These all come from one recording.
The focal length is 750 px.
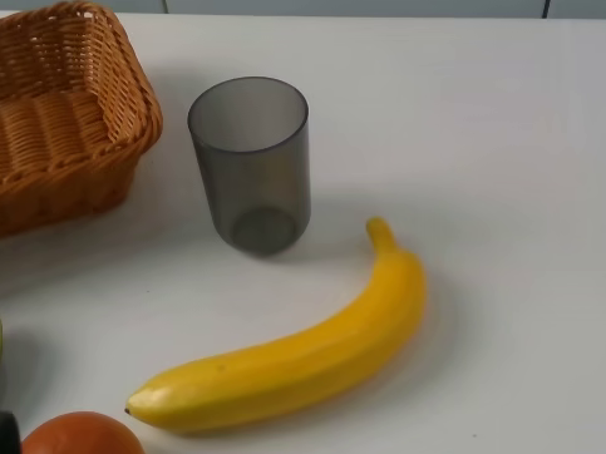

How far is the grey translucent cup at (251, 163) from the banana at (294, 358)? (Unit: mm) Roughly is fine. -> 108 mm.
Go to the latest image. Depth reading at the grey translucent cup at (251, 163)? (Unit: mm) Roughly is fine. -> 415 mm.
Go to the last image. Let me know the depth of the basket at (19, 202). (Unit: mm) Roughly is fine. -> 466 mm.
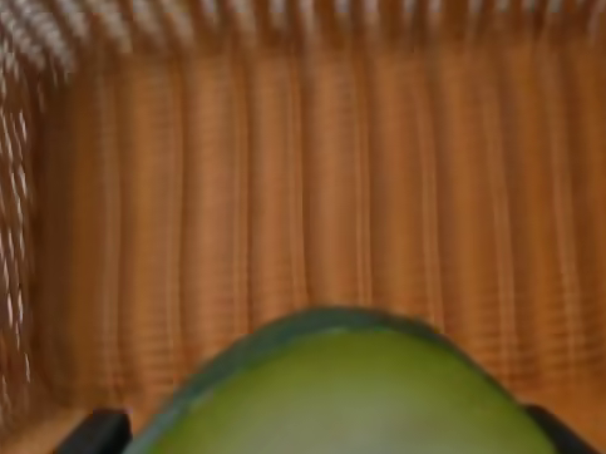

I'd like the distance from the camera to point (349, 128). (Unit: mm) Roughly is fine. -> 300 mm.
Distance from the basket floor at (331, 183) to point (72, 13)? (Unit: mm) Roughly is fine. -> 122 mm.
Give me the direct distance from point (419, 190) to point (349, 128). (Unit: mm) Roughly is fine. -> 37 mm.
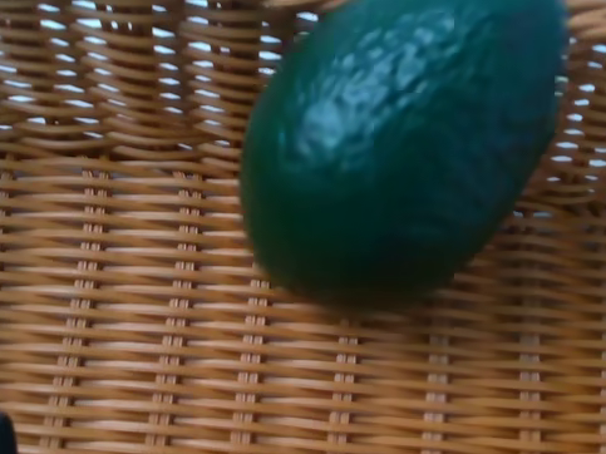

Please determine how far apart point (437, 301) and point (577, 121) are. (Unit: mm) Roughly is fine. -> 63 mm.
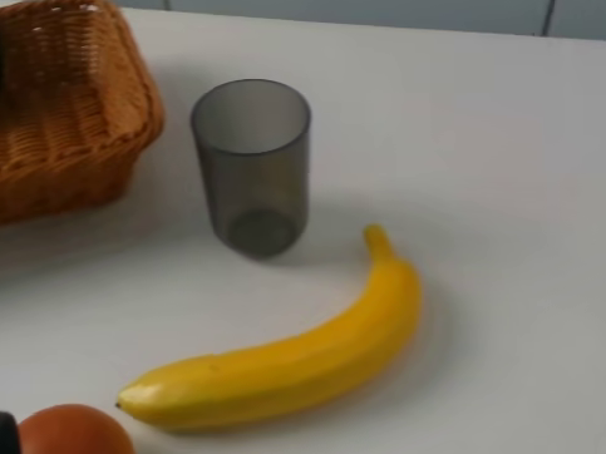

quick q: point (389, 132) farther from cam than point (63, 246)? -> Yes.
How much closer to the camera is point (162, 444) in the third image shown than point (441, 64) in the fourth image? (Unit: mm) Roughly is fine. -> 425 mm.
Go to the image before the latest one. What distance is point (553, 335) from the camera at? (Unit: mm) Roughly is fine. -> 224 mm.
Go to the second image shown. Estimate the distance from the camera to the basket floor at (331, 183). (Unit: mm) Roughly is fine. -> 297 mm.
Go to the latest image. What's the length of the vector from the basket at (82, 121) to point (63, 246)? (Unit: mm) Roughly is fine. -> 114 mm.
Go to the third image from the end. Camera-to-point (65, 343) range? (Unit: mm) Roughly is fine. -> 295 mm.
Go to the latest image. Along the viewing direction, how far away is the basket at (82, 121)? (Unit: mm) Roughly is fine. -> 564 mm.
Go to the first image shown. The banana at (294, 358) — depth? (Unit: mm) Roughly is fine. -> 396 mm.
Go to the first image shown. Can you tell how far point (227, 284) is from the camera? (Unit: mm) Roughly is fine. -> 474 mm.
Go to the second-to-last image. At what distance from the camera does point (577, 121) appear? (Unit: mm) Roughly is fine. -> 206 mm.
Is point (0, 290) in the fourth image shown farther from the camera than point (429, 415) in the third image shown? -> Yes.
